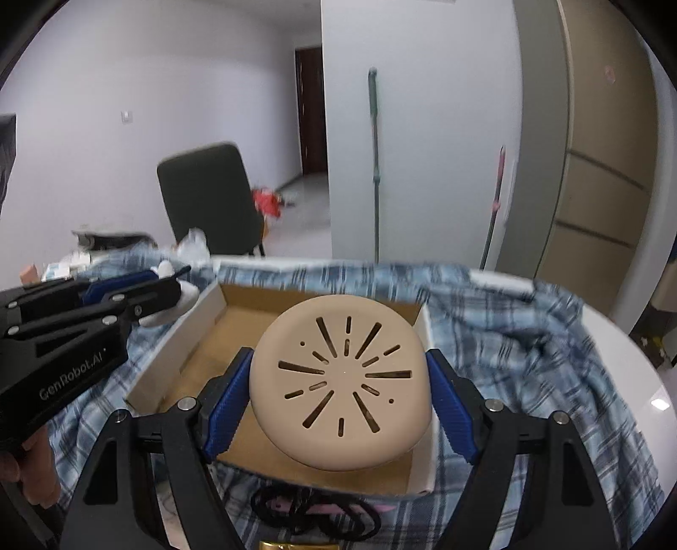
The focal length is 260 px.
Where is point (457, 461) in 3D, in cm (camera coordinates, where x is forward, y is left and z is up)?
(15.4, -9.5, -14.2)

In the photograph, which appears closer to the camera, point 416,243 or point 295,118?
point 416,243

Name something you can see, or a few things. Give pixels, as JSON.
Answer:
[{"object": "white round table", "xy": [626, 364]}]

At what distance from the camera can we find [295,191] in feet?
10.797

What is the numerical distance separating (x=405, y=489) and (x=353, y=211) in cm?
129.2

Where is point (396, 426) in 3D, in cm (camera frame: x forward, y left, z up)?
(8.5, -2.2, -5.4)

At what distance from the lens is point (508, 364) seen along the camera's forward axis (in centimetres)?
22.0

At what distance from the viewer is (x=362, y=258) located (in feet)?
4.843

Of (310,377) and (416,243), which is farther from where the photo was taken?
(416,243)

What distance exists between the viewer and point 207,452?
5.8cm

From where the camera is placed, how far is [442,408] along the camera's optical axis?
87mm

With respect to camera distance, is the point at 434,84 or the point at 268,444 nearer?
the point at 268,444

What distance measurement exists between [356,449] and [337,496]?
0.340 feet

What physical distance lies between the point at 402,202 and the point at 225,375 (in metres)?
1.268

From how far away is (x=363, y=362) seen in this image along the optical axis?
0.344 feet

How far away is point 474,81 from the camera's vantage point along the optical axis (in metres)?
0.779

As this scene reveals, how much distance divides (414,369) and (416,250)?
1322 millimetres

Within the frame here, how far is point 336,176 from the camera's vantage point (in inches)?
48.56
